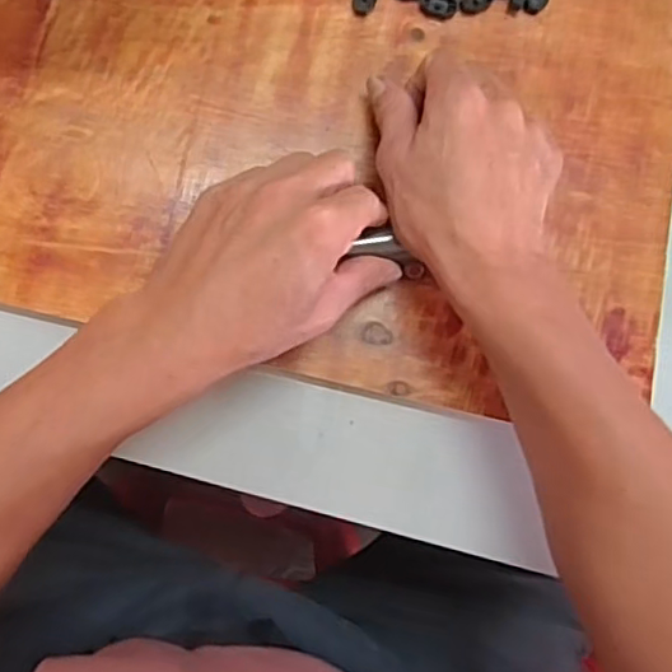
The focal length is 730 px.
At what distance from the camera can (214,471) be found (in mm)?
409

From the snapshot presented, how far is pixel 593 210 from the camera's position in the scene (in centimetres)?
44.0

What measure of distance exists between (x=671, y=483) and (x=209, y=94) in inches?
11.95

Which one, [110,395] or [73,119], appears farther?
[73,119]

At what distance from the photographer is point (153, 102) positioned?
1.343ft

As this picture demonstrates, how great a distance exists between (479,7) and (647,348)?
0.731 ft

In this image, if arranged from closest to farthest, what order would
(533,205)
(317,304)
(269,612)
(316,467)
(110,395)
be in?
(110,395)
(317,304)
(533,205)
(316,467)
(269,612)

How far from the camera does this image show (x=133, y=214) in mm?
404

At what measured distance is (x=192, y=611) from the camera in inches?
20.13

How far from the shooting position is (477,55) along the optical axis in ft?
1.432

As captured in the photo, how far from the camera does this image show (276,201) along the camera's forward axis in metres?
0.330

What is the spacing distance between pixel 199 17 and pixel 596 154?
251 mm

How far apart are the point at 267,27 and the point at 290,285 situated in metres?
0.191

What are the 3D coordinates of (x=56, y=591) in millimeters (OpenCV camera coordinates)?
(-199, 179, 522)

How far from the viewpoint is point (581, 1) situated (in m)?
0.449

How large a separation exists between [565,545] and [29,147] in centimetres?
34.7

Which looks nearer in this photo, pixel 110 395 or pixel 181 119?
pixel 110 395

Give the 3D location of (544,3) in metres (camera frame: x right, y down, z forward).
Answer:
(0.127, -0.205, 0.444)

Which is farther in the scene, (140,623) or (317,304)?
(140,623)

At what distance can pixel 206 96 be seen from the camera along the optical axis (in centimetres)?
41.3

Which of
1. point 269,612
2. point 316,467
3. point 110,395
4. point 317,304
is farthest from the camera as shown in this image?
point 269,612

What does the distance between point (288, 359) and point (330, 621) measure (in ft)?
0.698

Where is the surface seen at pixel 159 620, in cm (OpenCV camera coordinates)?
(-12.1, 19.1, 51.1)
